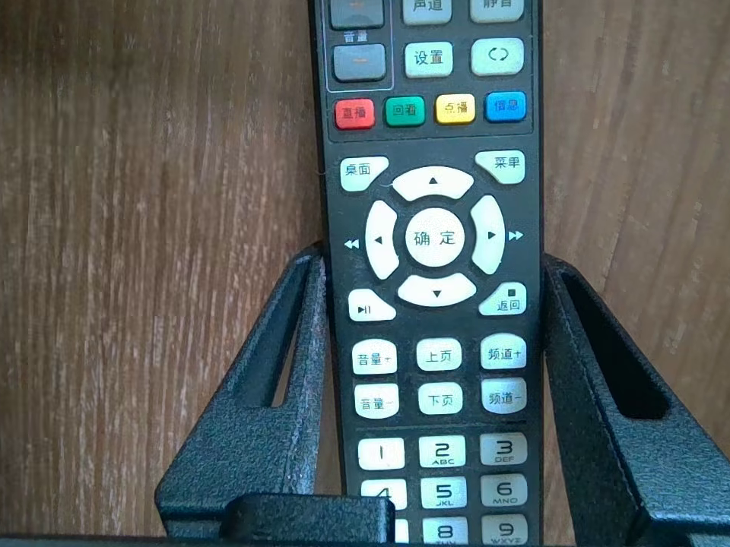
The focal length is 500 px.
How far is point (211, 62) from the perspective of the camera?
0.137m

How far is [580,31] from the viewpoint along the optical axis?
130 millimetres

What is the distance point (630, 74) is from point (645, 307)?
0.068 meters

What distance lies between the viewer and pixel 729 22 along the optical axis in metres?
0.129

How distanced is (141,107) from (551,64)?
113 millimetres

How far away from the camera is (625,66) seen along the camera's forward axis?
0.430 ft

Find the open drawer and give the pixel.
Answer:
[97, 267]

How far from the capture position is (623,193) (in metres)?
0.139

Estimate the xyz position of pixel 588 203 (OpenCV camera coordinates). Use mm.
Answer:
(65, -20, 140)

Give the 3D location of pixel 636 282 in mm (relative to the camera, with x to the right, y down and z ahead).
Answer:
(83, 3, 144)

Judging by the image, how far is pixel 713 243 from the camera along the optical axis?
14.0 cm

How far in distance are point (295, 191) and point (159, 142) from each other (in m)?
0.039

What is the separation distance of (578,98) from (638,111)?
0.018 metres

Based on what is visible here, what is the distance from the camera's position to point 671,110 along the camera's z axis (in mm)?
133

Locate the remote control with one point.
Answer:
(433, 304)

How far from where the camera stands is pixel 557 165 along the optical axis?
0.450ft
